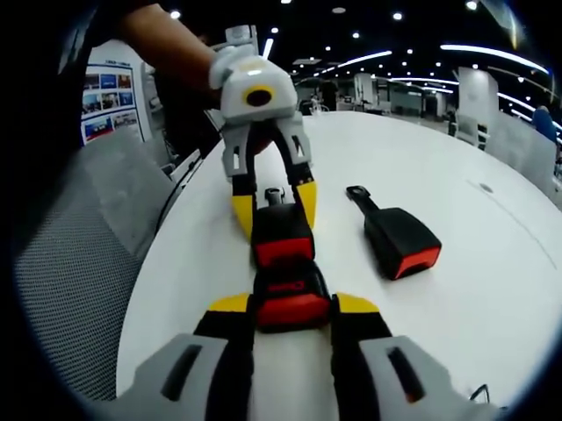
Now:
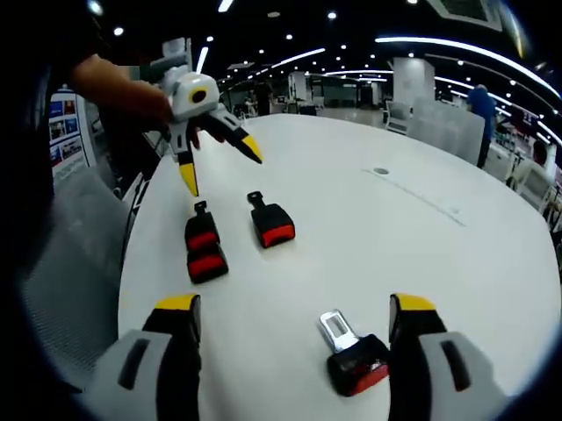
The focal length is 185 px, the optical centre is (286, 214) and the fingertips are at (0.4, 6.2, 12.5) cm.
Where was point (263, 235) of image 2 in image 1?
[403, 260]
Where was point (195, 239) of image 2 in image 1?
[270, 244]
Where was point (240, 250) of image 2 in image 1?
[347, 277]
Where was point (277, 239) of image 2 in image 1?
[414, 266]
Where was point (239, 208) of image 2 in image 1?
[336, 205]
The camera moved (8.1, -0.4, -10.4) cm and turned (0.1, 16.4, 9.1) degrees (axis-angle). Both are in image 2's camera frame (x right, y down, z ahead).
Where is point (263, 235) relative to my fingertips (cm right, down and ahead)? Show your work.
In image 1: (403, 260)
Lens distortion: too large to triangulate
Depth by eye ≈ 23.5 cm
Right of the camera = (x − centre x) × depth ÷ focal length = (263 − 286) × 23.5 ÷ 185 = -2.9 cm
Down from the camera = (y − centre y) × depth ÷ focal length = (235 − 214) × 23.5 ÷ 185 = 2.7 cm
From the fingertips = (right, down, depth) − fingertips = (-2.9, 2.7, 23.5) − (0.4, 6.2, 12.5) = (-3.3, -3.5, 11.0) cm
Would closing now pinch that exact spot? no
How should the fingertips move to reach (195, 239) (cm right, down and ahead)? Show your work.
In image 1: (270, 244)
Lens distortion: too large to triangulate
Depth by eye ≈ 23.3 cm
Right of the camera ≈ -12.6 cm
Down from the camera ≈ 3.4 cm
From the fingertips = (right, down, depth) − fingertips = (-12.6, 3.4, 23.3) − (0.4, 6.2, 12.5) = (-13.0, -2.8, 10.8) cm
Would closing now pinch that exact spot? no
